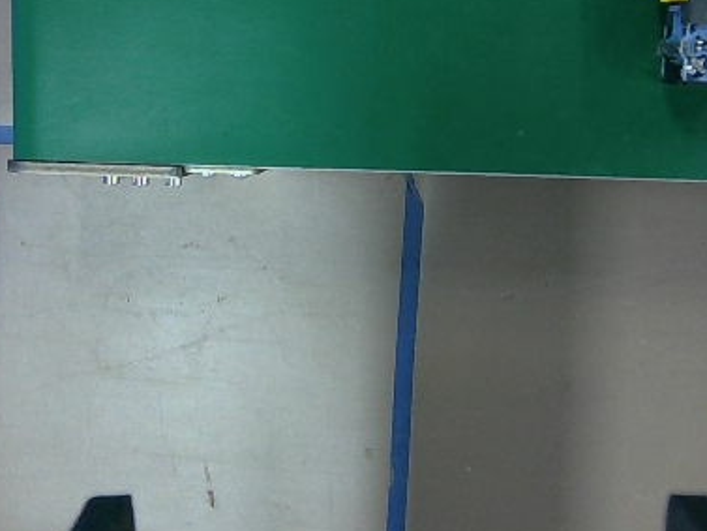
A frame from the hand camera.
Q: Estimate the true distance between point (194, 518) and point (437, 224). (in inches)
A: 8.3
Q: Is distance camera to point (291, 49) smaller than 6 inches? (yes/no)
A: No.
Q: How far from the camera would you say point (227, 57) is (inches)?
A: 15.0
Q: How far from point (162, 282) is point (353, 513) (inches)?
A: 6.5
